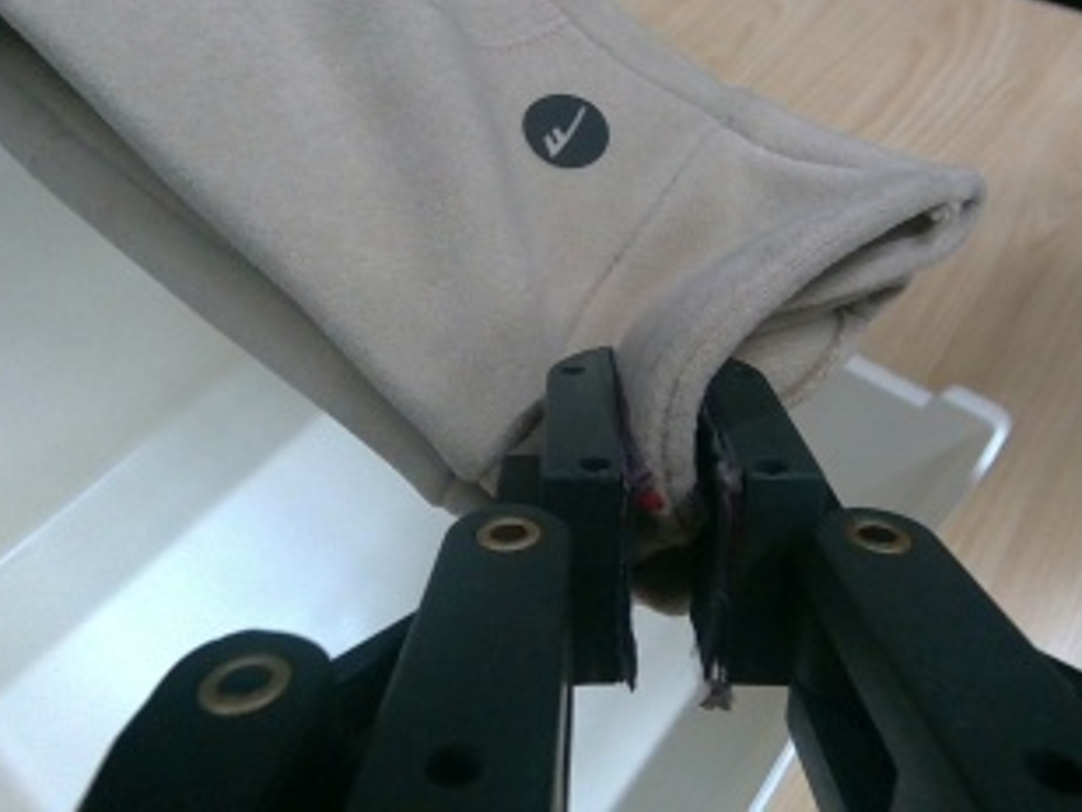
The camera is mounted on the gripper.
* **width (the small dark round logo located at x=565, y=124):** 2 centimeters
